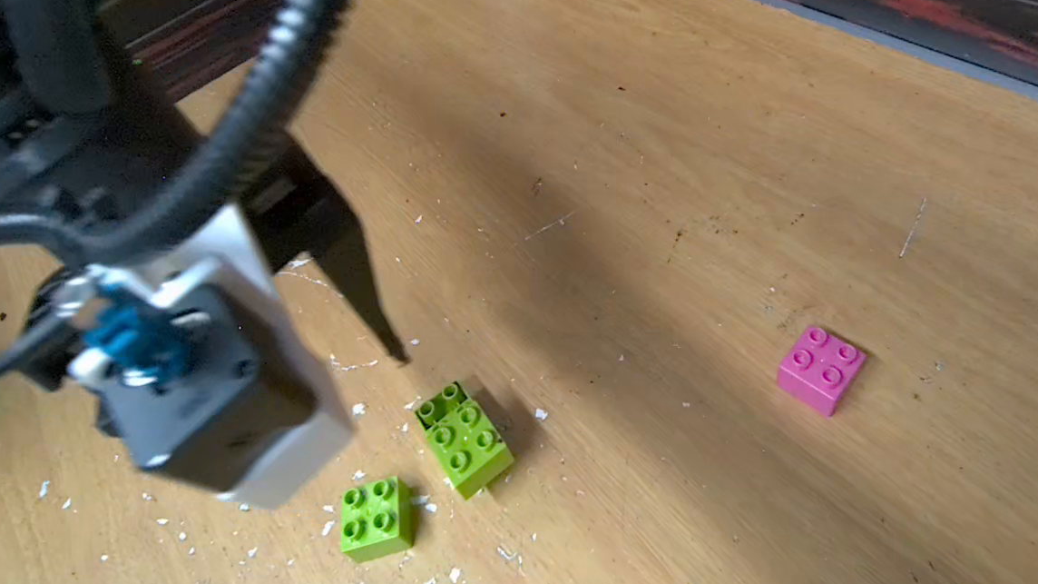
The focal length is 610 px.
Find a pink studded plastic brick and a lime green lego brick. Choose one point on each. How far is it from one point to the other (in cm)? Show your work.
Pink studded plastic brick: at (822, 365), depth ≈ 31.7 cm
Lime green lego brick: at (375, 509), depth ≈ 32.3 cm
Offset across the image ≈ 24.4 cm
Depth offset = 32.3 − 31.7 = 0.6 cm
Total distance = √(offset across the image² + depth offset²) = √(24.4² + 0.6²) = 24.4 cm
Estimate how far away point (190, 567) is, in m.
0.341
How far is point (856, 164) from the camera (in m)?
0.418
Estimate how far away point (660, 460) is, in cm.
32.4
